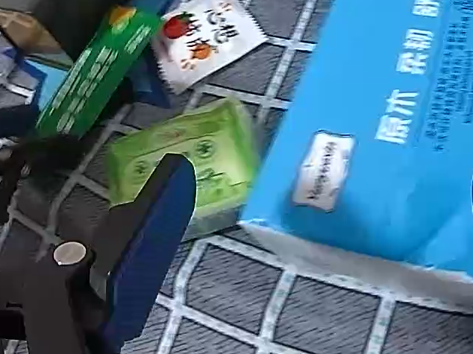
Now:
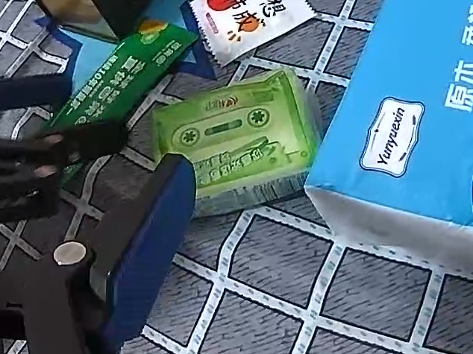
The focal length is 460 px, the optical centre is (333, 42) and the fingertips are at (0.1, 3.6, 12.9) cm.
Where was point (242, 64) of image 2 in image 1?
[196, 92]
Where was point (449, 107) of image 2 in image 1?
[381, 140]
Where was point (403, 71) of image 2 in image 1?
[337, 103]
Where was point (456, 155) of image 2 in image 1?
[390, 186]
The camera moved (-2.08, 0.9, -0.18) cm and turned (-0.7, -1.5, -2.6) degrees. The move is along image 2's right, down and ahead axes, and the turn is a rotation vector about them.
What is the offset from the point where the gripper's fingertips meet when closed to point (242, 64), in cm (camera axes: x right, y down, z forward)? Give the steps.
Same point in image 1: (196, 92)
Lens distortion: too large to triangulate
Depth ≈ 25.5 cm
Right of the camera = (x − centre x) × depth ÷ focal length = (242 − 333) × 25.5 ÷ 460 = -5.0 cm
Down from the camera = (y − centre y) × depth ÷ focal length = (64 − 42) × 25.5 ÷ 460 = 1.2 cm
Offset = (right, down, depth) − fingertips = (-5.0, 1.2, 25.5) − (0.1, 3.6, 12.9) = (-5.1, -2.4, 12.6) cm
Between the fingers? no
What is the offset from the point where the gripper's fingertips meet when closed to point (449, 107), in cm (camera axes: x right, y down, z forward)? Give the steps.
Same point in image 1: (381, 140)
Lens distortion: small
Corrected for the turn = (381, 140) rotated by (0.7, 1.5, 2.6) degrees = (389, 137)
Parallax in x = 389 − 449 = -60 px
Pixels from centre = 389 − 333 = 56 px
Depth = (focal length × move right − pixels from centre × move ahead) ÷ parallax = (460 × (-2.08) − 56 × (-0.18)) ÷ (-60) = (-956.8 − (-10.08)) ÷ (-60) = -946.72 ÷ (-60) = 15.8 cm
Right of the camera = (x − centre x) × depth ÷ focal length = (449 − 333) × 15.8 ÷ 460 = 4.0 cm
Down from the camera = (y − centre y) × depth ÷ focal length = (107 − 42) × 15.8 ÷ 460 = 2.2 cm
Offset = (right, down, depth) − fingertips = (4.0, 2.2, 15.8) − (0.1, 3.6, 12.9) = (3.9, -1.4, 2.9) cm
Between the fingers? no
